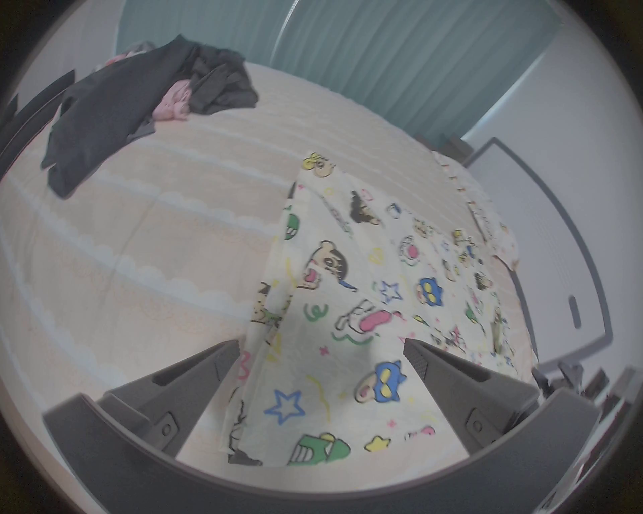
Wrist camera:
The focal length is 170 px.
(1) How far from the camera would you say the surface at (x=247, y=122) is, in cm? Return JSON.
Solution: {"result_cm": 24.2}
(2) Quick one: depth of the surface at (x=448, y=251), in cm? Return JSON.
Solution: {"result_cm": 29.4}
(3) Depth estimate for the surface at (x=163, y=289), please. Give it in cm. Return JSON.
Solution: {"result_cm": 9.9}
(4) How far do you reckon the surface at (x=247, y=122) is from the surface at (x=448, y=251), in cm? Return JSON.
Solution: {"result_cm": 44.3}
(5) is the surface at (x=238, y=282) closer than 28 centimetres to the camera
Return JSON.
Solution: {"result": true}
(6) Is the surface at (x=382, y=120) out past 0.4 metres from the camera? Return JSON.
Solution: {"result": true}
